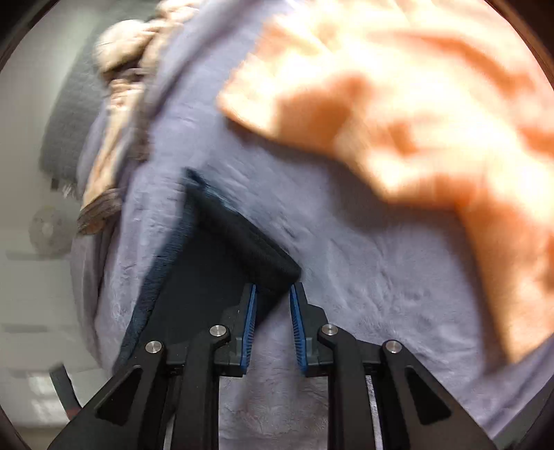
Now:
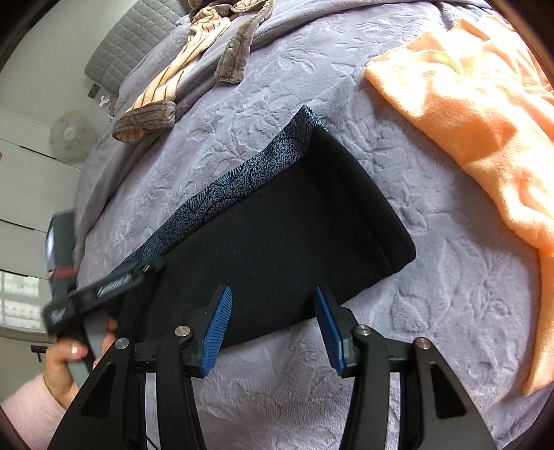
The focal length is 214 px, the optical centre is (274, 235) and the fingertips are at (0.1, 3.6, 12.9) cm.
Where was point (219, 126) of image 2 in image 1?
[148, 202]
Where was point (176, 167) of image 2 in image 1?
[132, 247]
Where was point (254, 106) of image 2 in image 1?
[162, 178]
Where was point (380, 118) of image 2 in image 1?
[246, 147]
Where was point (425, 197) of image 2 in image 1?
[302, 207]
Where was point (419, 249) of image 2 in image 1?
[309, 259]
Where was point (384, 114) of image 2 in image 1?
[248, 141]
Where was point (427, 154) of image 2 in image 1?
[296, 163]
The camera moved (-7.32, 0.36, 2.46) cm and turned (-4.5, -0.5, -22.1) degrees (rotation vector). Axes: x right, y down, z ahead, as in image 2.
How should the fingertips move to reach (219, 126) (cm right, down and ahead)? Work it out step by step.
In image 1: (148, 202)
Lens distortion: too large to triangulate
Depth by eye ≈ 22.0 cm
Right of the camera ≈ -6.4 cm
Down from the camera ≈ -12.6 cm
From the fingertips = (right, down, depth) − fingertips = (-6.4, -12.6, 22.0) − (0.1, 3.6, 12.9) = (-6.5, -16.2, 9.1) cm
Between the fingers? no
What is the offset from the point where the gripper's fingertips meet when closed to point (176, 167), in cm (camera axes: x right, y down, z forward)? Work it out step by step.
In image 1: (132, 247)
Lens distortion: too large to triangulate
Depth by eye ≈ 25.1 cm
Right of the camera ≈ -13.1 cm
Down from the camera ≈ -8.9 cm
From the fingertips = (right, down, depth) − fingertips = (-13.1, -8.9, 25.1) − (0.1, 3.6, 12.9) = (-13.2, -12.5, 12.2) cm
Between the fingers? no
